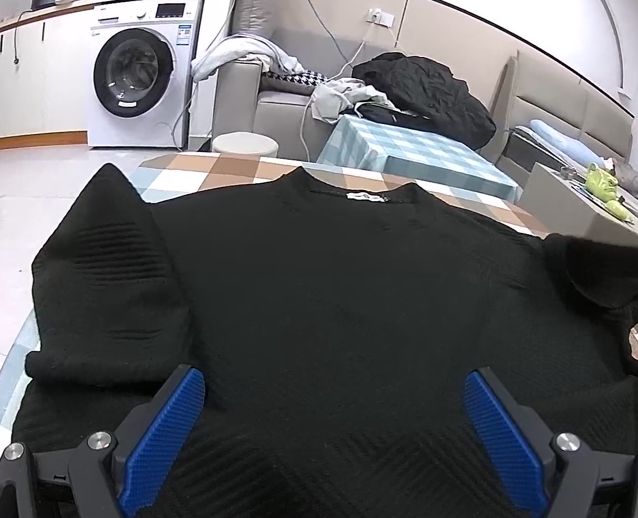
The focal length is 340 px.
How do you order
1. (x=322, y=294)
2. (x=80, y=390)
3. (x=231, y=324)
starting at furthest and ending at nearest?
(x=322, y=294) → (x=231, y=324) → (x=80, y=390)

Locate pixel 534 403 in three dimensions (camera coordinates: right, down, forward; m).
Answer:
(0.172, 0.115, 0.219)

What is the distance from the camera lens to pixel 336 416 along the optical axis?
19.7 centimetres

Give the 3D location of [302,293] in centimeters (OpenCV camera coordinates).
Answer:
(-1.4, 2.9, 29.6)

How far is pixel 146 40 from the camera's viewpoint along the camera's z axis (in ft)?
4.637

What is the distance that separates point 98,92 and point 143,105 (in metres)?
0.339

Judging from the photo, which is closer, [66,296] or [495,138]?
[66,296]

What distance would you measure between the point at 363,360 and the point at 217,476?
0.138 meters

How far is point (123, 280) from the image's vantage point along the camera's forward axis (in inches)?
9.73

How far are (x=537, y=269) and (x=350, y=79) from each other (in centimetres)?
158.7

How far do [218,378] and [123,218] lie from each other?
0.173m

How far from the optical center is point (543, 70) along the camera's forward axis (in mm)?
2390

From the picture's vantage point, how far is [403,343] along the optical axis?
26.6cm

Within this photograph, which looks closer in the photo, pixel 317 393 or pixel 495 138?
pixel 317 393

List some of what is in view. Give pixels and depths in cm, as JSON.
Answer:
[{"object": "washing machine", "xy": [140, 72], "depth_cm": 158.7}, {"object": "black sweater", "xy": [342, 302], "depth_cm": 29.4}, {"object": "sofa", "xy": [286, 107], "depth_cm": 159.6}]

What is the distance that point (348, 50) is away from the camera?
7.274 ft

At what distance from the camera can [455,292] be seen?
1.103 feet

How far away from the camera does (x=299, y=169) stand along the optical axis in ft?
1.583
